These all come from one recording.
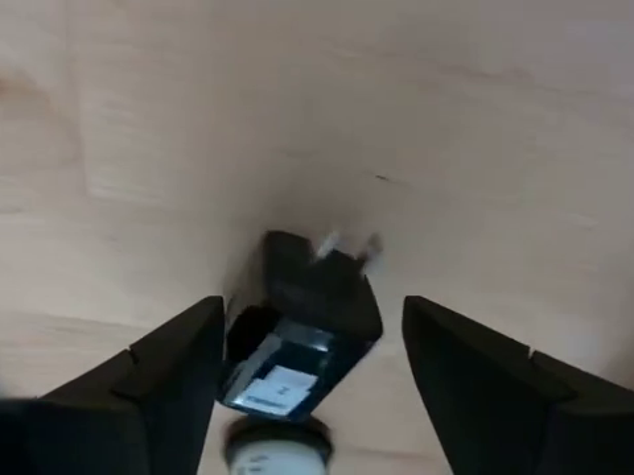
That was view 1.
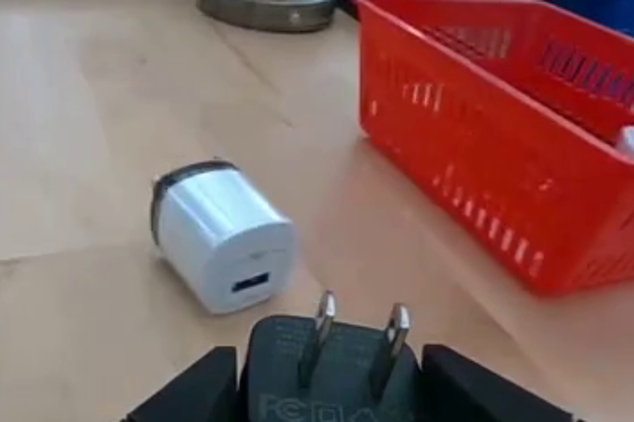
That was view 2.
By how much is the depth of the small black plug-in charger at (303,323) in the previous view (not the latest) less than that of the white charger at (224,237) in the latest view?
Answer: 6 cm
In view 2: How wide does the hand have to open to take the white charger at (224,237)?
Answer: approximately 5 cm
